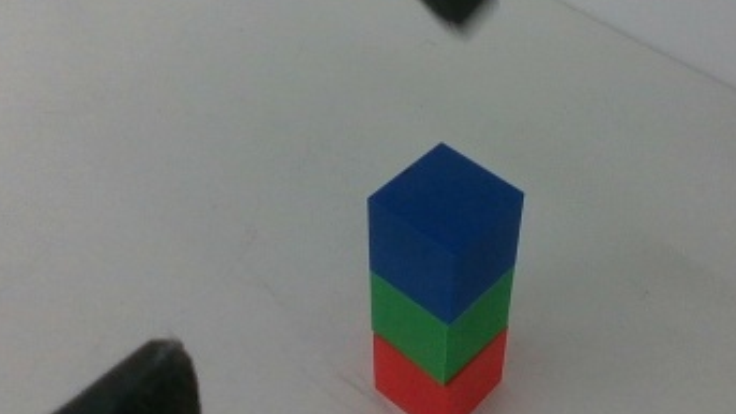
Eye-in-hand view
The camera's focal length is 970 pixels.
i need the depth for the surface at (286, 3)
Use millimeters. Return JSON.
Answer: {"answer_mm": 781}
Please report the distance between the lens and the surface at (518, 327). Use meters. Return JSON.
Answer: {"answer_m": 0.563}
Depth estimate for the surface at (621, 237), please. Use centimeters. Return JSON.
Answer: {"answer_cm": 61.2}
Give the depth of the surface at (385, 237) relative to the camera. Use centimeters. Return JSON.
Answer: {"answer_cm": 43.7}
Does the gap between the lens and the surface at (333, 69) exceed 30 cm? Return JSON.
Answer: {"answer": true}
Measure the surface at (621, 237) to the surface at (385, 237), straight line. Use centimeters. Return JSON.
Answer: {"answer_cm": 23.3}
